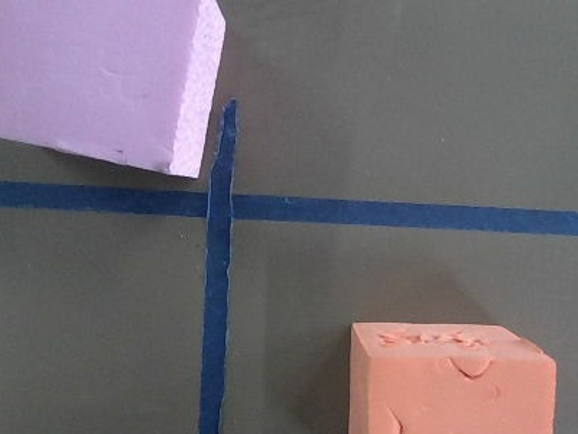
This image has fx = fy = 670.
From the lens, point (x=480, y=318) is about 26.6cm away.
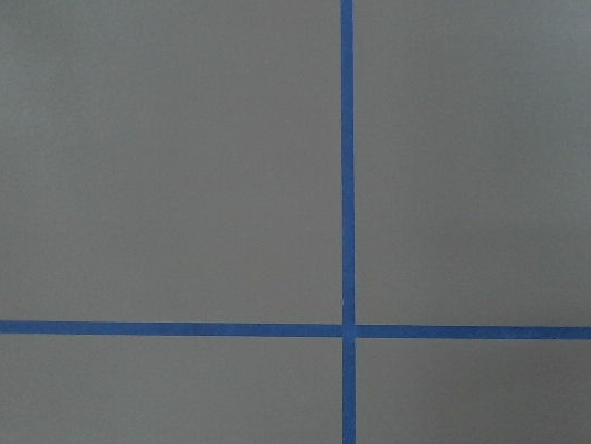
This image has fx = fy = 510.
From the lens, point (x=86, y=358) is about 39.5cm away.
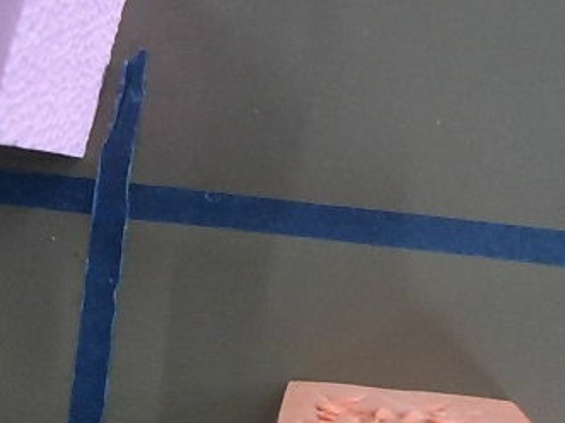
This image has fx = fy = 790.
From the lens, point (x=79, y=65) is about 19.9cm away.
